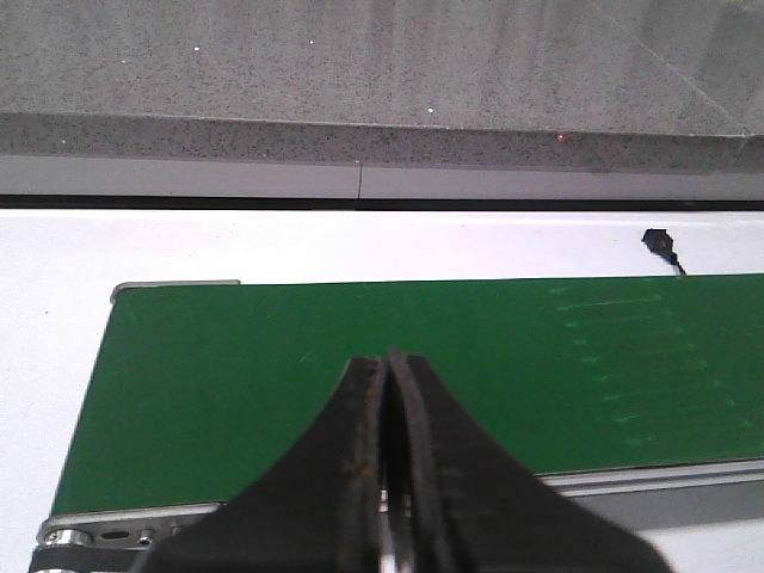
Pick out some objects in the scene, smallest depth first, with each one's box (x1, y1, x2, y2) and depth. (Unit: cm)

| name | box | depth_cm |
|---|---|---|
| green board | [53, 275, 764, 515] | 32.2 |
| black plastic tool | [642, 228, 686, 276] | 57.6 |
| gray granite countertop | [0, 0, 764, 171] | 66.3 |

